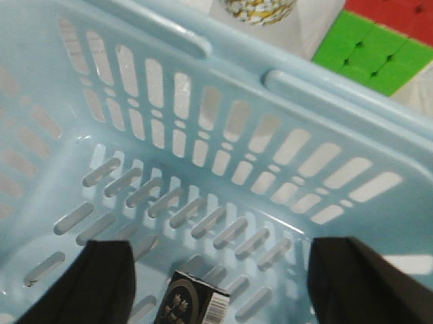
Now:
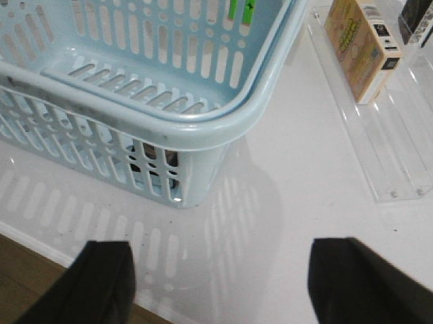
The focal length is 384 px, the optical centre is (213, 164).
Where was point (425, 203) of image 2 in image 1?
out of view
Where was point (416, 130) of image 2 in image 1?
out of view
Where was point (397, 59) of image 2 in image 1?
out of view
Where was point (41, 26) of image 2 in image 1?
[42, 131]
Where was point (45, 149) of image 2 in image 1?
out of view
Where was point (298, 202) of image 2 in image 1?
out of view
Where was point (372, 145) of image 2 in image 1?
out of view
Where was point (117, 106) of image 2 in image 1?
out of view
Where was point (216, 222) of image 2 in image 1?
out of view
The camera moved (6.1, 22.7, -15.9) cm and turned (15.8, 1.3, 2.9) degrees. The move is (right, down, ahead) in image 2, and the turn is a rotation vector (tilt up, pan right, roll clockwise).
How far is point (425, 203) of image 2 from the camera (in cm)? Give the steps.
Same point in image 1: out of view, so can't triangulate
Depth ≈ 43.9 cm
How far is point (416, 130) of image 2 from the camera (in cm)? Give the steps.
Same point in image 1: out of view, so can't triangulate
Depth ≈ 49.6 cm
